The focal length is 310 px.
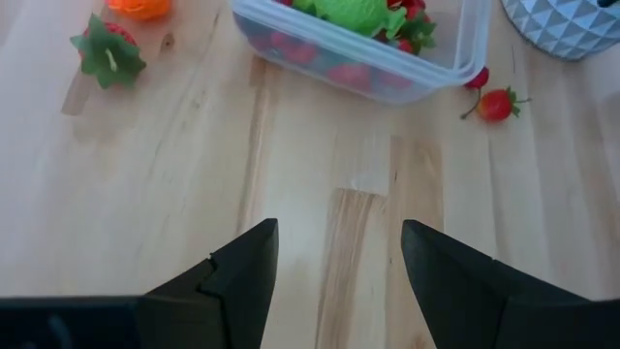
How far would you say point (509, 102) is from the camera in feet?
0.833

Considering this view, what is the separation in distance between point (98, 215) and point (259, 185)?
9.5cm

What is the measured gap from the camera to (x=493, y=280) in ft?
0.209

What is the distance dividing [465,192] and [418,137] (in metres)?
0.055

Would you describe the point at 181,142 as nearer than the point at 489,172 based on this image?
Yes

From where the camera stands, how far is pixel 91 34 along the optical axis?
0.589 feet

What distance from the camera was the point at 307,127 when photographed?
0.226m

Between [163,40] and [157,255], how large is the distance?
14.9 centimetres

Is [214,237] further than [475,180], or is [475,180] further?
[475,180]

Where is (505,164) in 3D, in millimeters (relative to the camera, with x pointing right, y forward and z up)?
(158, 255, 11)

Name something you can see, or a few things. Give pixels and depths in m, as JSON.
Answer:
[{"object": "green leafy cap", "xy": [106, 53], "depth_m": 0.184}]

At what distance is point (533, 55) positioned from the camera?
0.987ft

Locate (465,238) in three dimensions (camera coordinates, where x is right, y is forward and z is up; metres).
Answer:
(0.112, 0.228, -0.045)

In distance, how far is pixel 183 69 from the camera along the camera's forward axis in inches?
8.60

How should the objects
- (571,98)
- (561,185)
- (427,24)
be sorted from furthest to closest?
(571,98) > (561,185) > (427,24)

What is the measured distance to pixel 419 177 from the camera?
23.4 centimetres

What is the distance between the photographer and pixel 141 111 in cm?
20.4

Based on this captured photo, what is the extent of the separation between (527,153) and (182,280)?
0.958 ft
